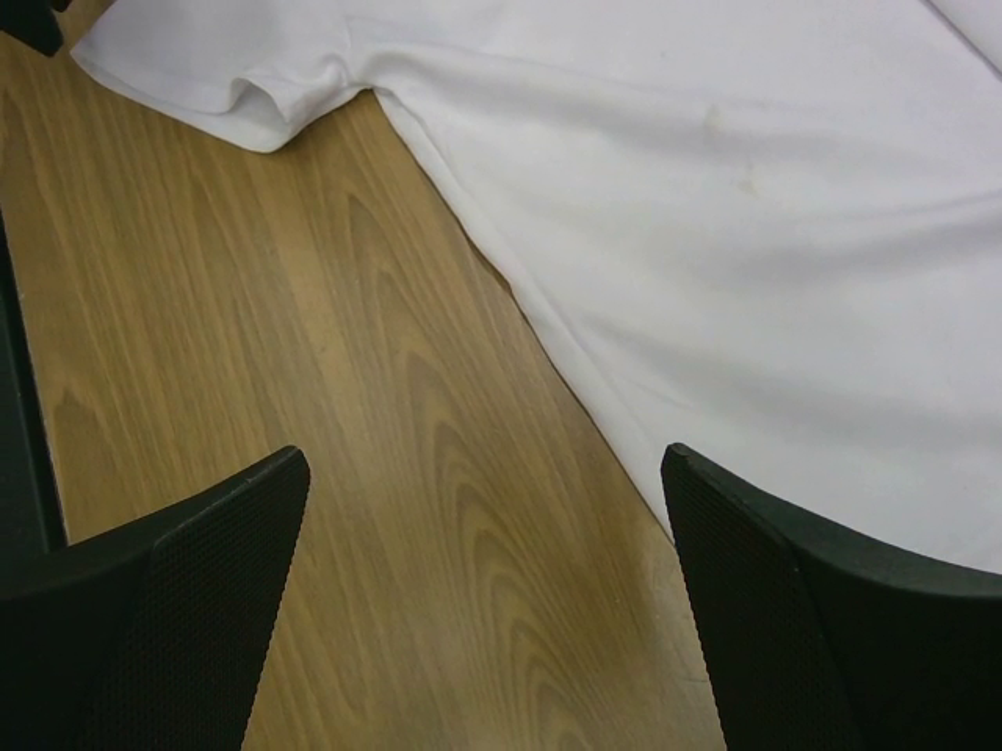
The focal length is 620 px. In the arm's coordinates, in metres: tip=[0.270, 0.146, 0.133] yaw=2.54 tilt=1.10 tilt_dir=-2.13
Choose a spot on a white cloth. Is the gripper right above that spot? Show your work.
White cloth: pixel (731, 202)
Where the gripper would land: (521, 487)
Offset right in the image: about 0.101 m
Offset up in the image: about 0.126 m
Image right, in the arm's axes = (cos(yaw), sin(yaw)) = (cos(2.54), sin(2.54)) = (-0.824, 0.566)
Image up, in the arm's axes = (-sin(yaw), cos(yaw)) = (-0.566, -0.824)
Move = offset right * image right + offset up * image up = 0.101 * (-0.824, 0.566) + 0.126 * (-0.566, -0.824) = (-0.155, -0.047) m
Target = tip + move = (0.270, 0.146) + (-0.155, -0.047) = (0.115, 0.099) m
Distance to move = sqrt((-0.155)^2 + (-0.047)^2) = 0.162 m
Lined up (within 0.02 m)? 0.162 >= 0.02, so no
